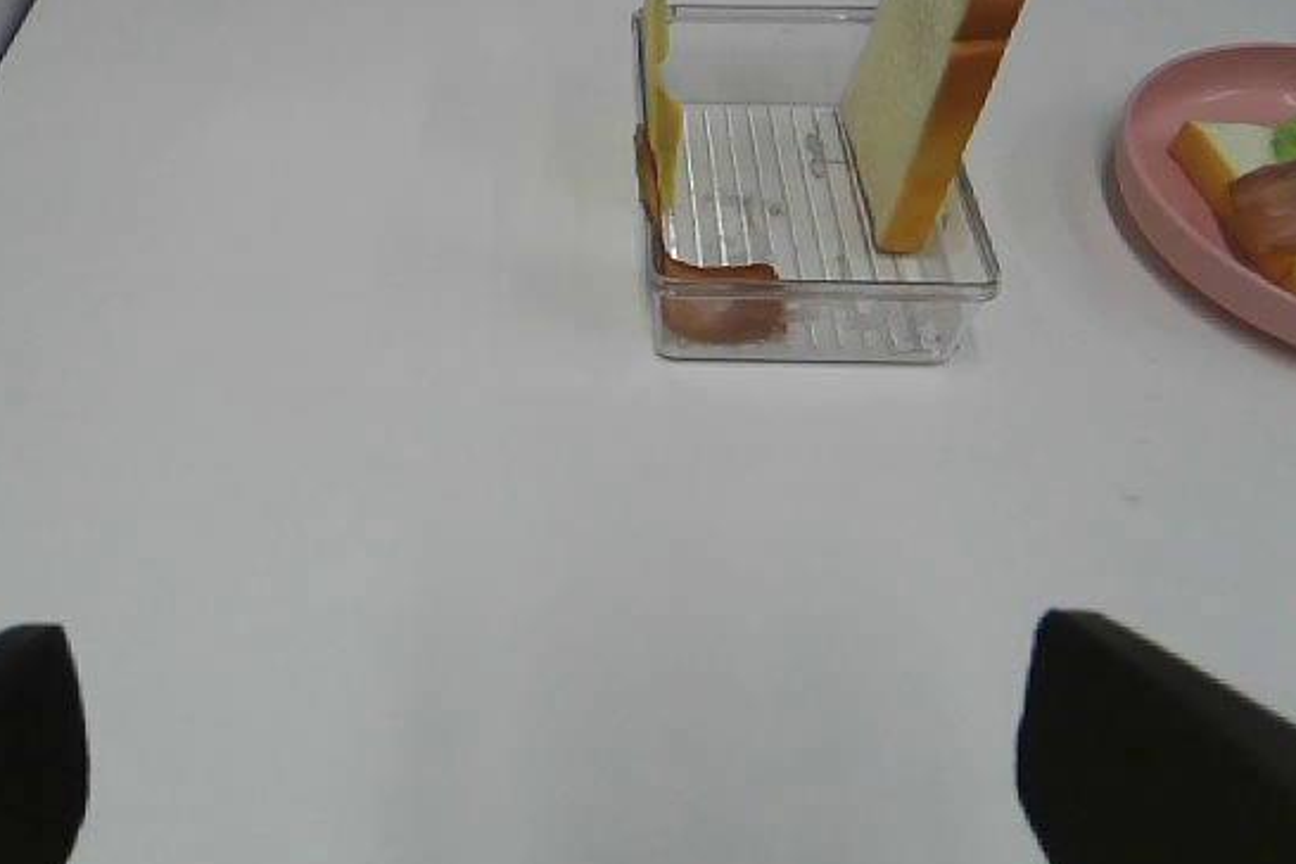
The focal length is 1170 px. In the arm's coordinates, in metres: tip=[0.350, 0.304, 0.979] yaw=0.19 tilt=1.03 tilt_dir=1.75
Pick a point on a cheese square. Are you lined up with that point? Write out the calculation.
Cheese square: pixel (656, 43)
Spot straight below the gripper: below the image
Offset right in the image ~ 0.055 m
Offset up in the image ~ 0.387 m
Image right, in the arm's axes = (cos(yaw), sin(yaw)) = (cos(0.19), sin(0.19)) = (0.982, 0.189)
Image up, in the arm's axes = (-sin(yaw), cos(yaw)) = (-0.189, 0.982)
Move = offset right * image right + offset up * image up = 0.055 * (0.982, 0.189) + 0.387 * (-0.189, 0.982) = (-0.019, 0.390) m
Goal = tip + move = (0.350, 0.304) + (-0.019, 0.390) = (0.331, 0.694) m
Length of the move = sqrt((-0.019)**2 + 0.390**2) = 0.390 m
Lined up (within 0.02 m)? 0.390 >= 0.02, so no
